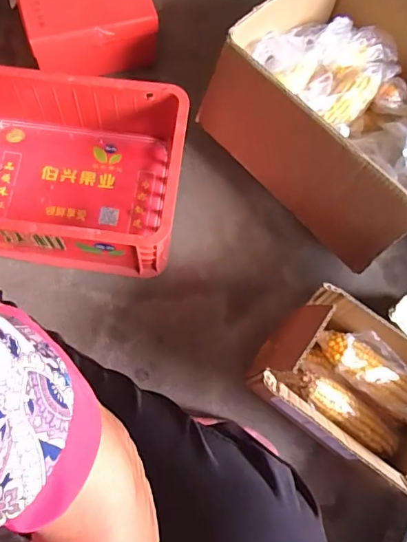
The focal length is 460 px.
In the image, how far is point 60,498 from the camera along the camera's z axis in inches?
7.71

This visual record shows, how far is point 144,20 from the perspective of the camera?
791 mm

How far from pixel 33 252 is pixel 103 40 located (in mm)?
401

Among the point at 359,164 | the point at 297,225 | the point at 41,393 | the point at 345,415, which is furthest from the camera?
the point at 297,225

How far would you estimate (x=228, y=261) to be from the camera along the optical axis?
774mm

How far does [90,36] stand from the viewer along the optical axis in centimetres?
77.8

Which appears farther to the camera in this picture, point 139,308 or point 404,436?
point 139,308

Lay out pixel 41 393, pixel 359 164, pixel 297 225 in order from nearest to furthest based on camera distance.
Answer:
pixel 41 393 < pixel 359 164 < pixel 297 225

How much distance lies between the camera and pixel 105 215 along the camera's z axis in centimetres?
73.7

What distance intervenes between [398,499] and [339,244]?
361 millimetres

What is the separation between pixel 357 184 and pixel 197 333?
318 mm

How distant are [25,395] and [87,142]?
675 millimetres

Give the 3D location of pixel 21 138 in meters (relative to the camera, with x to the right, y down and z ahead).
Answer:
(-0.322, -0.231, 0.766)

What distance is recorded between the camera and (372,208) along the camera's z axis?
0.644m

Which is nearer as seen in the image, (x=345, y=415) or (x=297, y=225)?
(x=345, y=415)

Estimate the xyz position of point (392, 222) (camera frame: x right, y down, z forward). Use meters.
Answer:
(0.248, -0.065, 0.633)

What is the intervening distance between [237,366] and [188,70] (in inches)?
24.70

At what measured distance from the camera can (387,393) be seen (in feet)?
1.877

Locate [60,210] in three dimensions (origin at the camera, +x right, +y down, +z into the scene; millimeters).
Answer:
(-241, -99, 735)

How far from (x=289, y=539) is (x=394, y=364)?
1.280 feet

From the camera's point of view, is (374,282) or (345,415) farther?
(374,282)

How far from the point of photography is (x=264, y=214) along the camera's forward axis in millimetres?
811

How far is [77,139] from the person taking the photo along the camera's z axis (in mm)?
777
